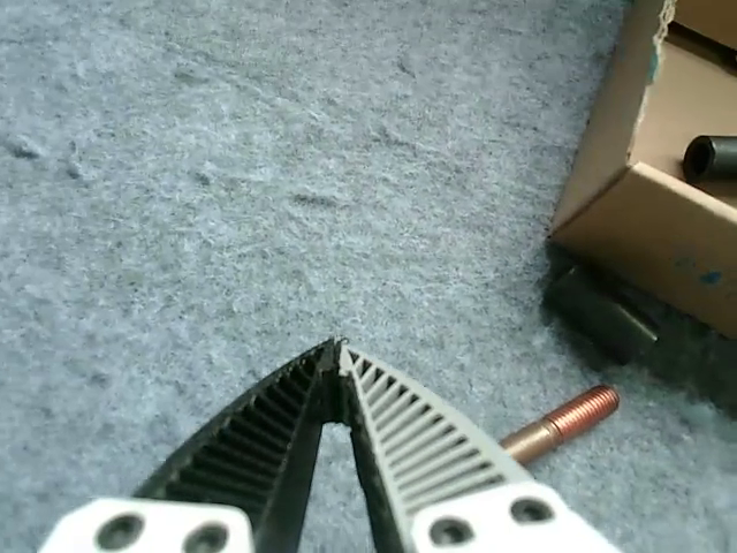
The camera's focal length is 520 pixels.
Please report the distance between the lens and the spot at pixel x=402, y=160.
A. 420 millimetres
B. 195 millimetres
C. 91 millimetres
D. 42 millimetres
B
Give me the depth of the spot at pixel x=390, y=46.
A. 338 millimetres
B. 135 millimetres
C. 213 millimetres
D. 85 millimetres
C
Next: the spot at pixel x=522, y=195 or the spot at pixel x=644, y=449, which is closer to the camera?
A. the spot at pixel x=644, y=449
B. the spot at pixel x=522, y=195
A
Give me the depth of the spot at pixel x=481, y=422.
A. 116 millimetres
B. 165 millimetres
B
